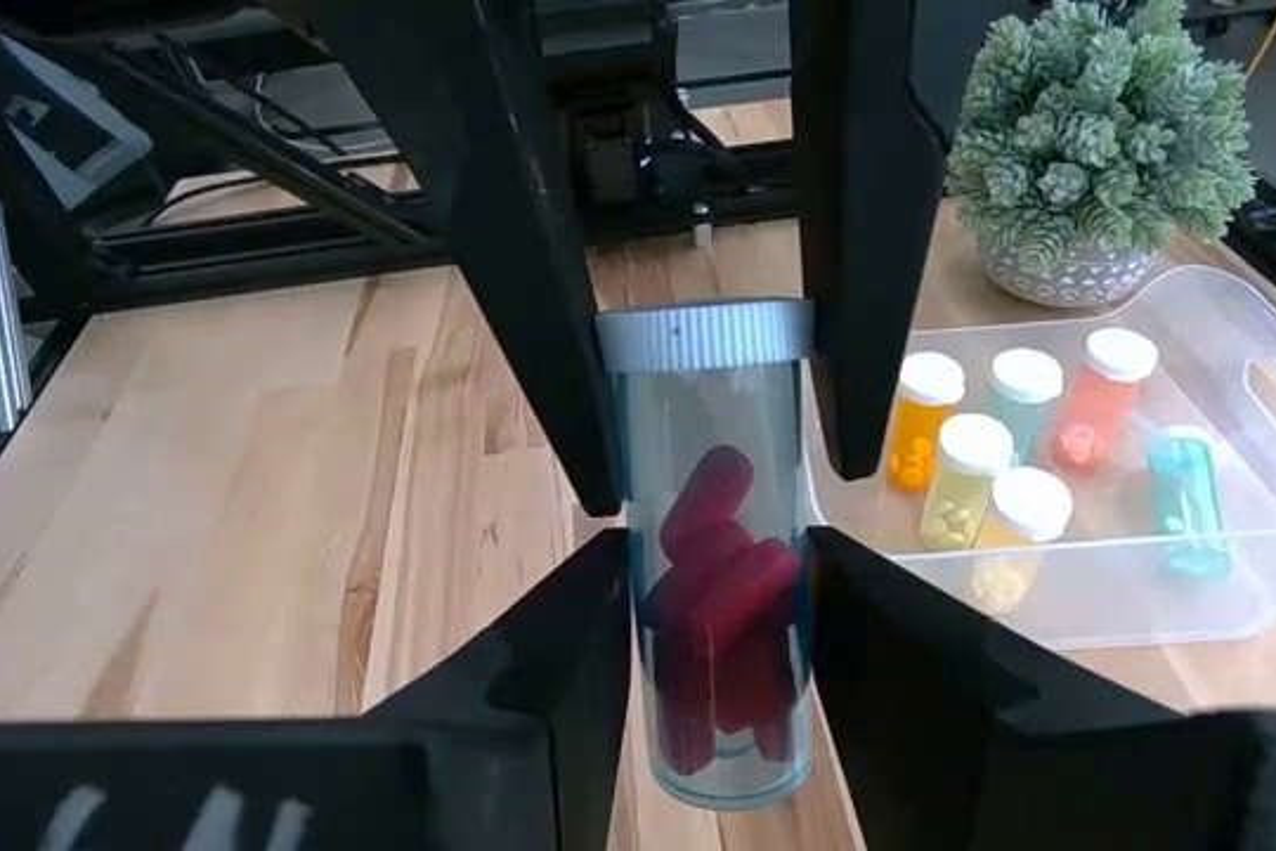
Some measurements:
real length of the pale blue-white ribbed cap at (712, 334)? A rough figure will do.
1 inch
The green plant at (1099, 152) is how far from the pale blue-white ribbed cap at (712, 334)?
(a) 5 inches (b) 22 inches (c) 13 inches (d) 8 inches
c
